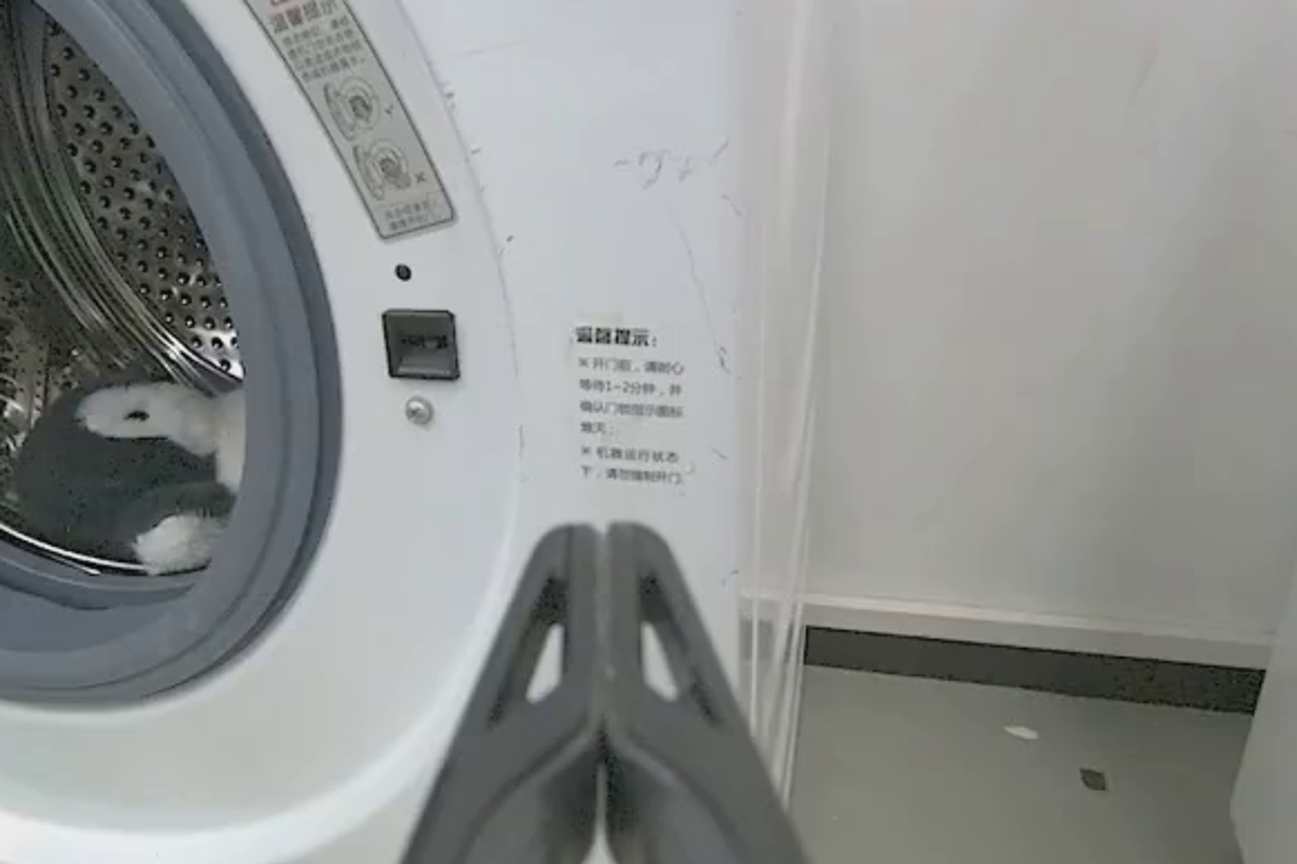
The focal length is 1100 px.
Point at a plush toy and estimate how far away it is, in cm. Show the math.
Pixel: (126, 467)
Opposite edges: (116, 558), (139, 385)
Size in pixels = √((139 − 116)² + (558 − 385)²) = 175 px
Physical size ≈ 9.2 cm
Depth = focal length × physical size / size in pixels = 1100 × 9.2 / 175 = 57.8 cm
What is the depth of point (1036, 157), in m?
0.722
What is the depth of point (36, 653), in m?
0.451
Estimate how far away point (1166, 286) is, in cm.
73.5
